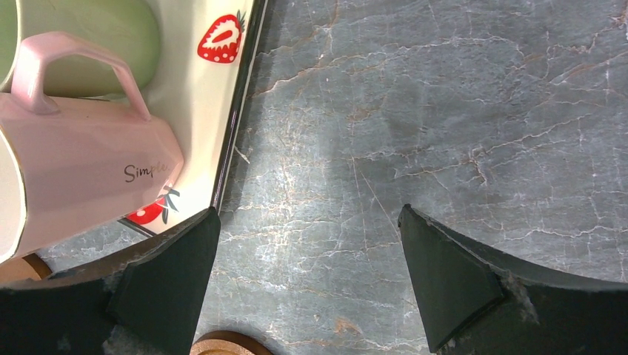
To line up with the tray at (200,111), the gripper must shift left.
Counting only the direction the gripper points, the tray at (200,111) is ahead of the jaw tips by 10 centimetres.
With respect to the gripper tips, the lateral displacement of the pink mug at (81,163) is 11 centimetres to the left.
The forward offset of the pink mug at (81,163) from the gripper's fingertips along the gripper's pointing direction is 2 centimetres.
